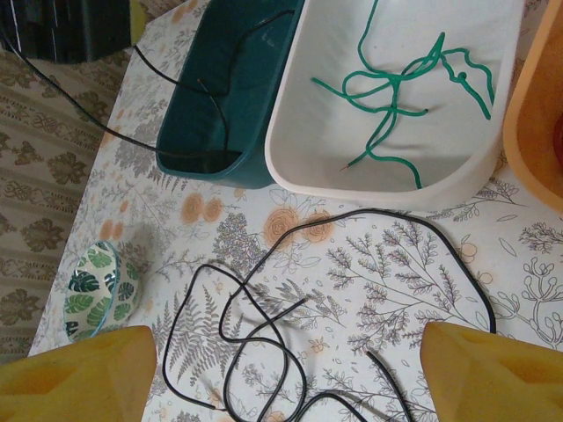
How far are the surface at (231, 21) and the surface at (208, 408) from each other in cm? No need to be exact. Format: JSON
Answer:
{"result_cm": 43}
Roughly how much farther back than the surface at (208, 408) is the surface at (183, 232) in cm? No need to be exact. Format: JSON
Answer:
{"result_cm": 10}
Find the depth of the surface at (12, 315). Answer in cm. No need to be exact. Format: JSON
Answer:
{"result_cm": 64}
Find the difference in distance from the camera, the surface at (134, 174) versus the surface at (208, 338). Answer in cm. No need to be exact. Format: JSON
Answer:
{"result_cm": 20}
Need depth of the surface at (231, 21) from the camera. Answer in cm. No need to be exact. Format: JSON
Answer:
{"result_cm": 42}
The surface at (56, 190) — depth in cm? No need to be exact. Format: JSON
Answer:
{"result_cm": 69}
